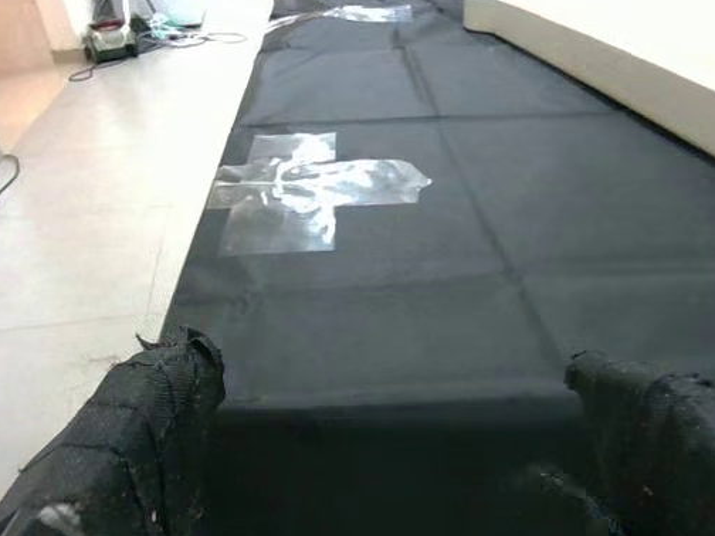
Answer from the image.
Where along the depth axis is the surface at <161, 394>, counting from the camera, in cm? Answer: 7.8 cm
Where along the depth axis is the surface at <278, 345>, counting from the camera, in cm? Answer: 22.3 cm
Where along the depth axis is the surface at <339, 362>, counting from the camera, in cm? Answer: 21.6 cm
